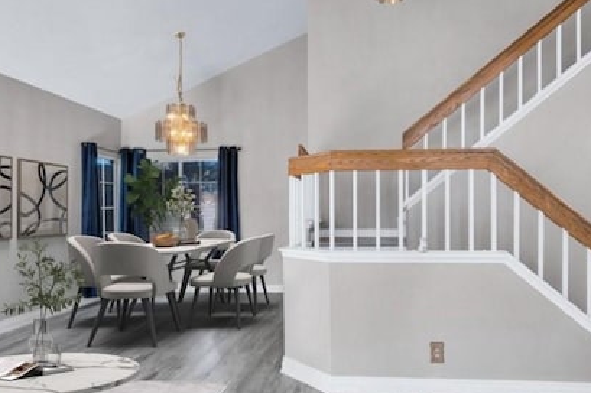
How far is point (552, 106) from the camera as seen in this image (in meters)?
4.63

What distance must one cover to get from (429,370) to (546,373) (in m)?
0.71

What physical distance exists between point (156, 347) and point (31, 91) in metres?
3.21

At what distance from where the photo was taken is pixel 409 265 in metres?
3.56

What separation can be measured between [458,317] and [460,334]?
0.11 m

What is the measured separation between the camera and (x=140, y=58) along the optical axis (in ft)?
22.3

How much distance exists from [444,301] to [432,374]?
0.47 m

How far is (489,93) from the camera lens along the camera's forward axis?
548 centimetres

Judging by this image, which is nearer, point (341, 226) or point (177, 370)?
point (177, 370)

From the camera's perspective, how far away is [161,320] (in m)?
6.20

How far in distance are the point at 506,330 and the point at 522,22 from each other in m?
3.49

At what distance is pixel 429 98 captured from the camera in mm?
5774

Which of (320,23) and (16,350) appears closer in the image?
(16,350)

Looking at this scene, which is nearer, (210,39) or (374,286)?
(374,286)

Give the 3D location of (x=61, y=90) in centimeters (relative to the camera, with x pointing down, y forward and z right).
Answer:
(-122, 673, -269)

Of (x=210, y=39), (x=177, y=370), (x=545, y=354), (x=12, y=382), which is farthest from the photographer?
(x=210, y=39)

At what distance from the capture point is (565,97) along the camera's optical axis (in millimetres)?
4599

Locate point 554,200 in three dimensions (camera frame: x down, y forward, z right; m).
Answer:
(0.02, 3.46, 1.60)

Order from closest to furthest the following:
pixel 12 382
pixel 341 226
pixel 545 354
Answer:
pixel 12 382, pixel 545 354, pixel 341 226

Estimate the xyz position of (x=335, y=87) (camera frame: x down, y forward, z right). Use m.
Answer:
(-1.13, 5.95, 0.43)

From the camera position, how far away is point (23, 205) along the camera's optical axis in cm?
606

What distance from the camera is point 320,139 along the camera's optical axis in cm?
594

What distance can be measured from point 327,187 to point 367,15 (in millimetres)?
1817
